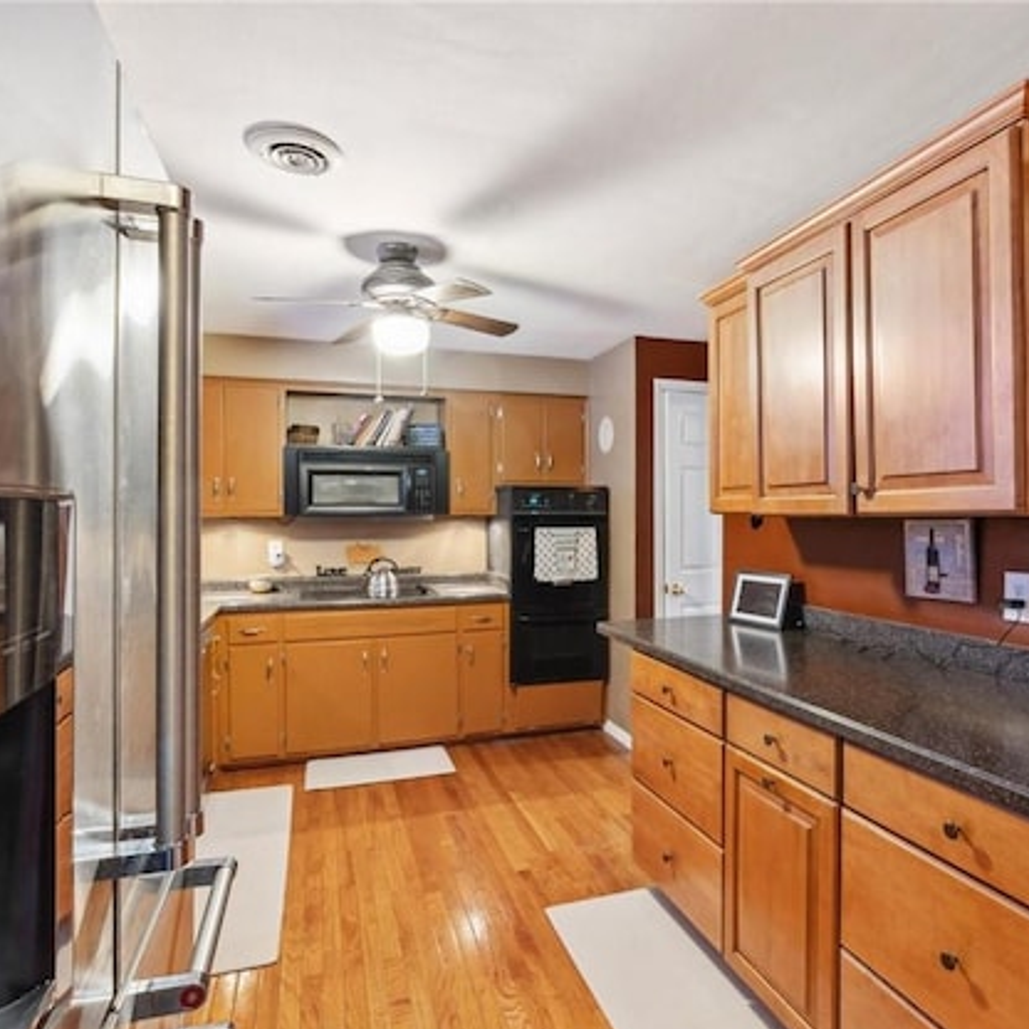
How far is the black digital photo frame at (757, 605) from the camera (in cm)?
270.3
